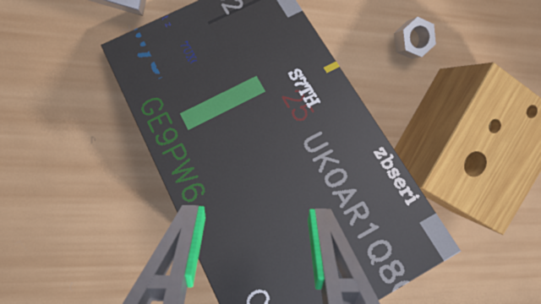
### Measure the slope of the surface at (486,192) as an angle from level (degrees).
0°.

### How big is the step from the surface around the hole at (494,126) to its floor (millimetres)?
6mm.

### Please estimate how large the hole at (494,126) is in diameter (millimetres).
8mm.

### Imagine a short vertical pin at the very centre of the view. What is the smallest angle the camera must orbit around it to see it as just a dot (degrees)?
14°.

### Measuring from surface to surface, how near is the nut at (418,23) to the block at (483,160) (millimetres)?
17mm.

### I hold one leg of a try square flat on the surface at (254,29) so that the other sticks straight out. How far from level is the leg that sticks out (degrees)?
63°.

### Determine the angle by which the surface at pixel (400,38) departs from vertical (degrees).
1°.

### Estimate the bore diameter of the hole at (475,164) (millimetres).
14mm.

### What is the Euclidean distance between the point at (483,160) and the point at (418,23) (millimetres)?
84mm.

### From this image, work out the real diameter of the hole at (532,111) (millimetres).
7mm.

